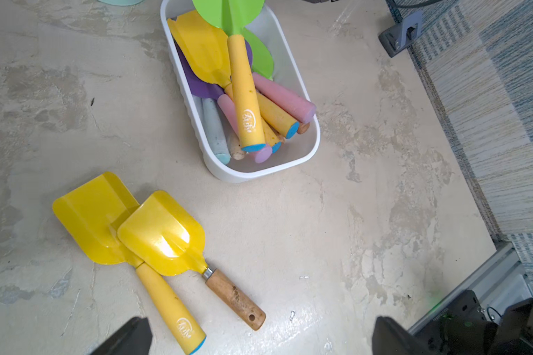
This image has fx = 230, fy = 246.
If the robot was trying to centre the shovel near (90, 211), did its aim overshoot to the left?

No.

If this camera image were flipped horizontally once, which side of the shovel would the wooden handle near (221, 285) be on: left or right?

Left.

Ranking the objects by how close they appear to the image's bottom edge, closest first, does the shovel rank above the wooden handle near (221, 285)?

No.

